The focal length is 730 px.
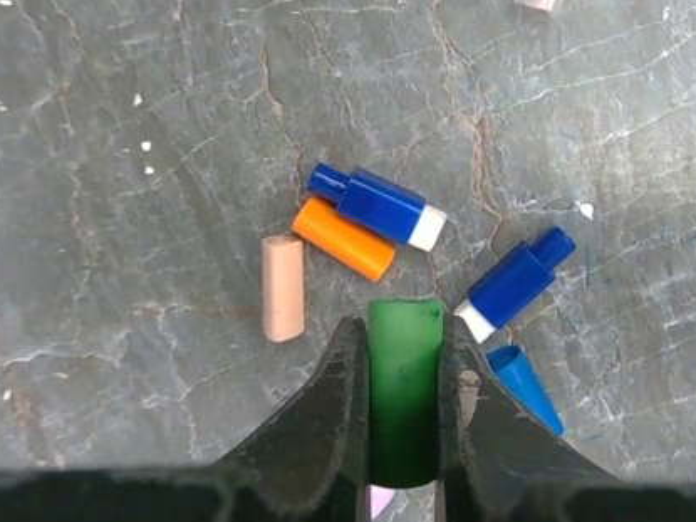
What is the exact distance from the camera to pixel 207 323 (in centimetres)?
23.7

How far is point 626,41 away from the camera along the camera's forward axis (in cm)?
19.2

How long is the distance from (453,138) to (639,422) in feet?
0.359

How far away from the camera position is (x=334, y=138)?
212 millimetres

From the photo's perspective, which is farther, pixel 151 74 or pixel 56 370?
pixel 56 370

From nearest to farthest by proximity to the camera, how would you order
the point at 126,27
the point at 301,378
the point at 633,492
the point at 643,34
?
1. the point at 633,492
2. the point at 643,34
3. the point at 126,27
4. the point at 301,378

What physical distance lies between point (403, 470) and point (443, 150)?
0.372 feet

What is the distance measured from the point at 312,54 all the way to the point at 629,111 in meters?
0.091

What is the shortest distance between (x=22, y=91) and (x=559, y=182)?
0.526ft

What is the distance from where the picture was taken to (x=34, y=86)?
0.221m

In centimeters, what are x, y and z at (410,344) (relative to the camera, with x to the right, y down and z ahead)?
(1.1, 1.4, 12.3)

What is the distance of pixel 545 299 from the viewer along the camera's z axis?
0.218 m

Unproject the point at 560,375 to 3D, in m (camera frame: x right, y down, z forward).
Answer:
(0.068, 0.036, 0.225)

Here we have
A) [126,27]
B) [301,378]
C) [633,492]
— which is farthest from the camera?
[301,378]

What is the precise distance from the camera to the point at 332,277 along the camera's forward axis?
22.6 centimetres

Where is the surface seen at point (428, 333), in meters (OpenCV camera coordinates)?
(0.014, 0.012, 0.125)

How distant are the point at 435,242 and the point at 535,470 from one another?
0.449 feet

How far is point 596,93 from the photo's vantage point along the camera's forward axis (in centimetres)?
19.7

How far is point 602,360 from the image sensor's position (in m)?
0.222

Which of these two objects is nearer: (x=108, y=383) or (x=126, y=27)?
(x=126, y=27)

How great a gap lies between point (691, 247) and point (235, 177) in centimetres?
13.8

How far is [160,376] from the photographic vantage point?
246 millimetres
